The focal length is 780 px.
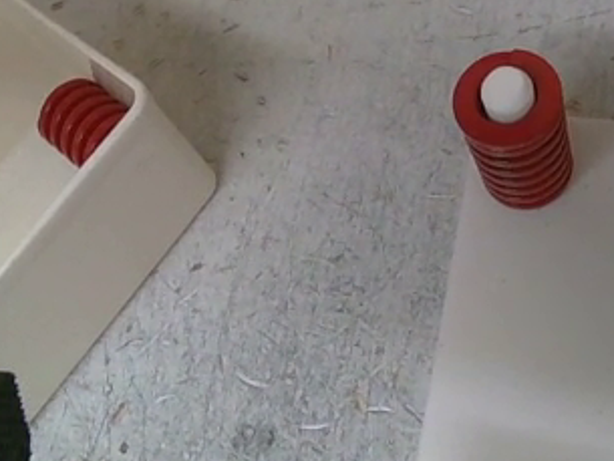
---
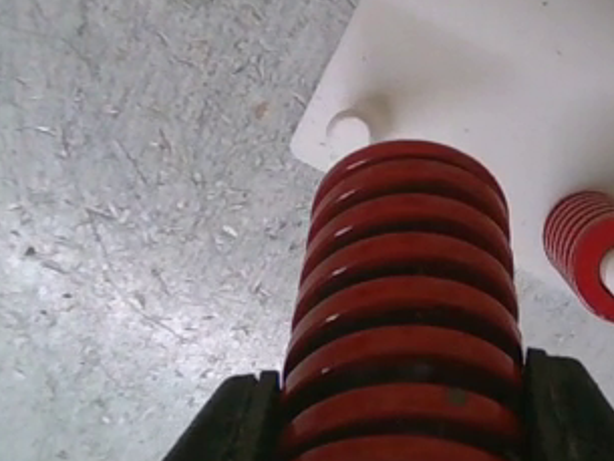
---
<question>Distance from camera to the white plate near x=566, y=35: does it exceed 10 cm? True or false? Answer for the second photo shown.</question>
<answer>true</answer>
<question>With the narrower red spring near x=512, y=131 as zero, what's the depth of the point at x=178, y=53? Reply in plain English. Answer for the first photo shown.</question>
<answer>By about 13.1 cm.</answer>
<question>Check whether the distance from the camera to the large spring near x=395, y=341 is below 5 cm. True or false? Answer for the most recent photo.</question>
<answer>false</answer>
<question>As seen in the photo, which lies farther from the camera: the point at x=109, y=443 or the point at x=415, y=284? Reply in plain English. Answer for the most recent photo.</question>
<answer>The more distant is the point at x=109, y=443.</answer>
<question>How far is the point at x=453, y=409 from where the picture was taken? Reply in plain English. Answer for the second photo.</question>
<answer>8.0 cm, roughly.</answer>
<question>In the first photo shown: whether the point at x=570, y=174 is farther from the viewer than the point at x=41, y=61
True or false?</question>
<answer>false</answer>
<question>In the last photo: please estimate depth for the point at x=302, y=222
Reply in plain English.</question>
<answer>Depth: 27.6 cm.</answer>
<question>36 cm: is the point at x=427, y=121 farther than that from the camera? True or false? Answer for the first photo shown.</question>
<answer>false</answer>
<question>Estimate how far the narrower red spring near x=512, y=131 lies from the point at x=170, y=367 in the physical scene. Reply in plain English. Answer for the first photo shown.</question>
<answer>Close to 15.5 cm.</answer>
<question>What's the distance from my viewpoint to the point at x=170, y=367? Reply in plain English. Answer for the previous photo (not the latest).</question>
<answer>Maybe 29.1 cm.</answer>
